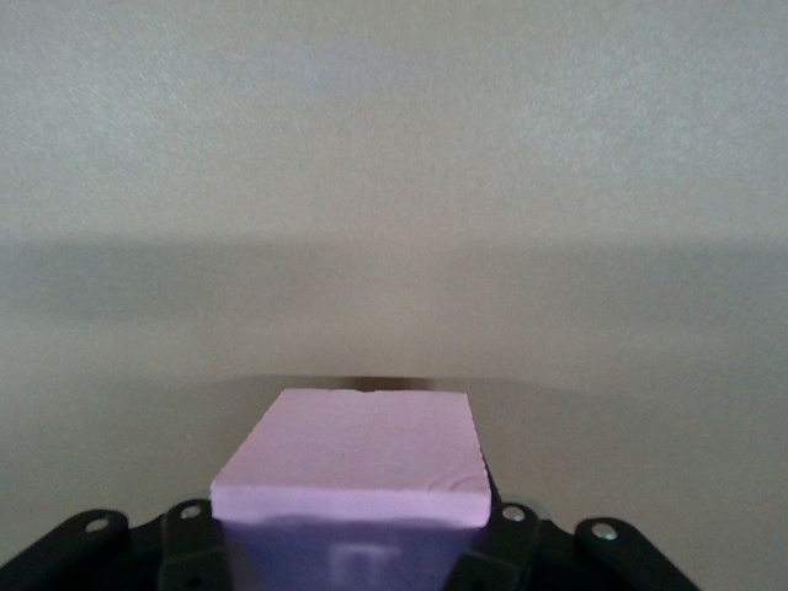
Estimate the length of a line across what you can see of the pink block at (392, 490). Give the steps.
Physical size ≈ 6.2 cm
Endpoints: (212, 490), (489, 490)
Size in pixels = 489 - 212 = 277 px
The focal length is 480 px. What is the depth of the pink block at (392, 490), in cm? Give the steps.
Depth = focal length × physical size / size in pixels = 480 × 6.2 / 277 = 10.7 cm
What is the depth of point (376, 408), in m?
0.145
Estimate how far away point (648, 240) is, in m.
0.170
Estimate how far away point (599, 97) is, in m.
0.160
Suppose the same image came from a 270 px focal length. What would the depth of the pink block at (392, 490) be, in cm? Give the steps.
Depth = focal length × physical size / size in pixels = 270 × 6.2 / 277 = 6.0 cm
